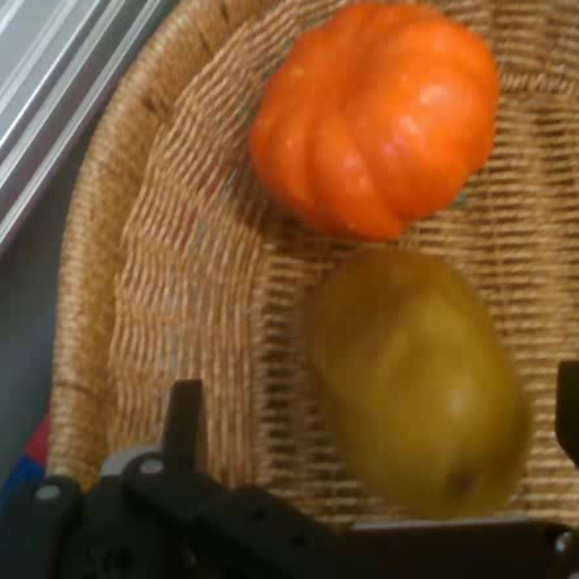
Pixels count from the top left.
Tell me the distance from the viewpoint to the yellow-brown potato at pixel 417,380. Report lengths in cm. 23.0 centimetres, roughly.
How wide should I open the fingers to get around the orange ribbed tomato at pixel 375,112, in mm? 74 millimetres
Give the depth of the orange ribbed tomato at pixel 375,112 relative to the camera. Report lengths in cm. Around 24.2 centimetres.
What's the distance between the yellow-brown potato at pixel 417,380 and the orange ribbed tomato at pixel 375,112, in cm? They're about 8.1 centimetres apart.
